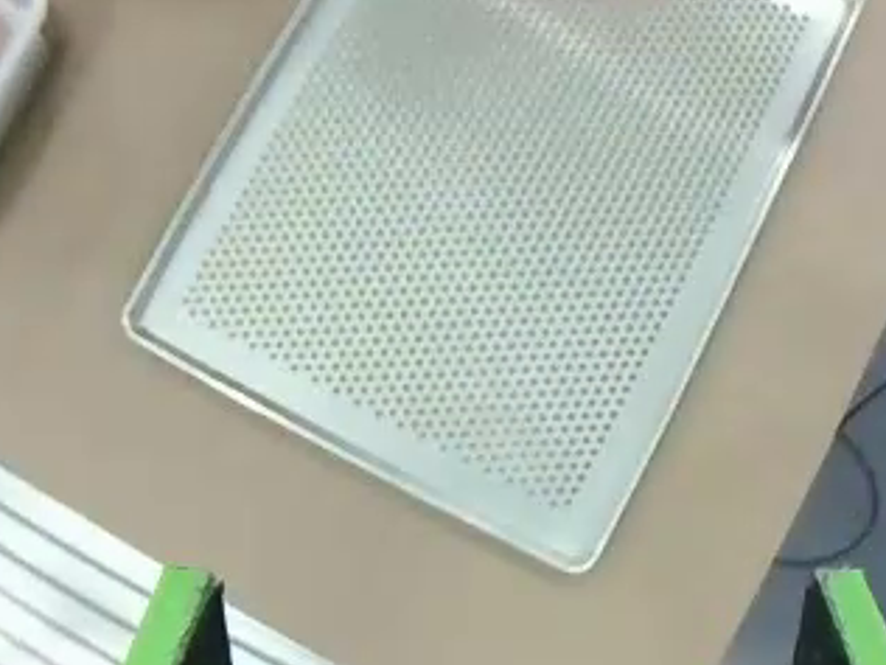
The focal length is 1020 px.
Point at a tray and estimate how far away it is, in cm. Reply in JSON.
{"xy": [500, 158], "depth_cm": 59.7}
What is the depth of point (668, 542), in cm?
57.0
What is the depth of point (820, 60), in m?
0.609
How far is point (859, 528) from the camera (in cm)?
145.7
